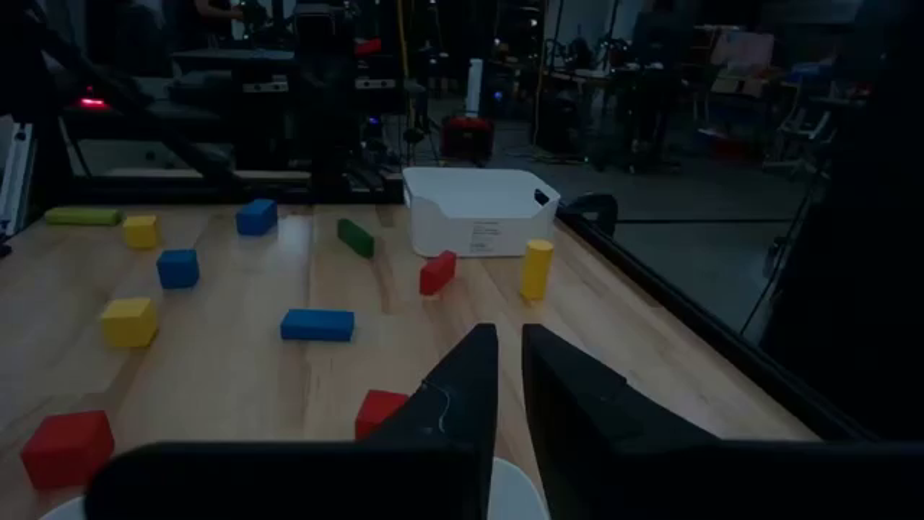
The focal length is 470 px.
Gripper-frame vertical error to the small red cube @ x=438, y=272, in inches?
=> down by 5.3 inches
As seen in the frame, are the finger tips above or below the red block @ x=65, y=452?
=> above
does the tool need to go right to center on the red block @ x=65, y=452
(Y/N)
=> N
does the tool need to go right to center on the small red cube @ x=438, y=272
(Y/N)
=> N
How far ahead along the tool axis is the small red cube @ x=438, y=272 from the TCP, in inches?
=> ~14.8 inches
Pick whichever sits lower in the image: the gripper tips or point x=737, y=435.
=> point x=737, y=435
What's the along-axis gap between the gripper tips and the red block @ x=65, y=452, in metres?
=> ~0.108 metres
